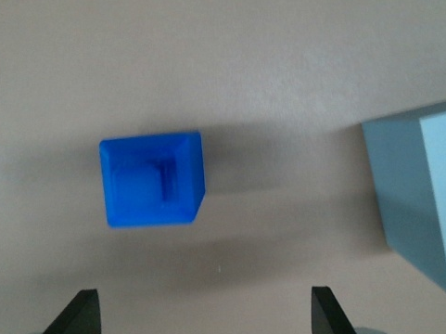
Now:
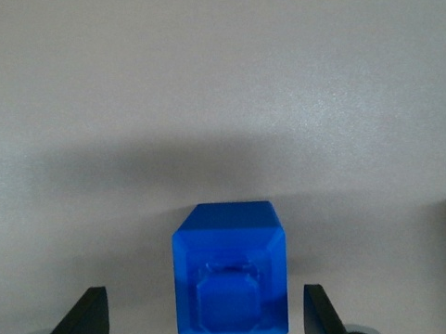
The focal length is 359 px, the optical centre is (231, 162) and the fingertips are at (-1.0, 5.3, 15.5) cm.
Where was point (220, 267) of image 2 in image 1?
[135, 164]
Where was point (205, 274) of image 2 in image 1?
[122, 167]
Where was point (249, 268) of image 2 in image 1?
[158, 165]
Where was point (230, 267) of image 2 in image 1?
[142, 163]
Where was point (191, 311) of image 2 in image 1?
[113, 197]
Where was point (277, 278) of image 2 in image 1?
[181, 171]
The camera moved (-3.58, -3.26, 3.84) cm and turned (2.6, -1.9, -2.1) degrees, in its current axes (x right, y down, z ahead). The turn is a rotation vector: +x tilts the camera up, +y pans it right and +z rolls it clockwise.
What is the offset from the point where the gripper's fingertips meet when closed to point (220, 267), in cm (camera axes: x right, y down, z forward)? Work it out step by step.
In image 1: (135, 164)
Lens distortion: small
Corrected for the turn = (135, 164) rotated by (-2.6, 1.9, 2.1) degrees = (147, 177)
Parallax in y = 177 - 267 = -90 px
Pixels from centre = 177 - 162 = 15 px
Depth = (focal length * move down - pixels from centre * move ahead) / parallax = (359 * (-3.26) - 15 * 3.84) / (-90) = (-1170.34 - 57.6) / (-90) = -1227.94 / (-90) = 13.6 cm
Right of the camera = (x - centre x) * depth / focal length = (220 - 231) * 13.6 / 359 = -0.4 cm
Down from the camera = (y - centre y) * depth / focal length = (267 - 162) * 13.6 / 359 = 4.0 cm
From the fingertips = (right, down, depth) - fingertips = (-0.4, 4.0, 13.6) - (-1.0, 5.3, 15.5) = (0.6, -1.3, -1.9) cm
Between the fingers? maybe
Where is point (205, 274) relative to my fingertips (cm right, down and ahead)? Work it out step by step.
In image 1: (122, 167)
Lens distortion: small
Corrected for the turn = (122, 167) rotated by (-2.6, 1.9, 2.1) degrees = (134, 179)
Parallax in y = 179 - 274 = -95 px
Pixels from centre = 179 - 162 = 17 px
Depth = (focal length * move down - pixels from centre * move ahead) / parallax = (359 * (-3.26) - 17 * 3.84) / (-95) = (-1170.34 - 65.28) / (-95) = -1235.62 / (-95) = 13.0 cm
Right of the camera = (x - centre x) * depth / focal length = (205 - 231) * 13.0 / 359 = -0.9 cm
Down from the camera = (y - centre y) * depth / focal length = (274 - 162) * 13.0 / 359 = 4.1 cm
From the fingertips = (right, down, depth) - fingertips = (-0.9, 4.1, 13.0) - (-1.0, 5.3, 15.5) = (0.1, -1.2, -2.5) cm
Between the fingers? maybe
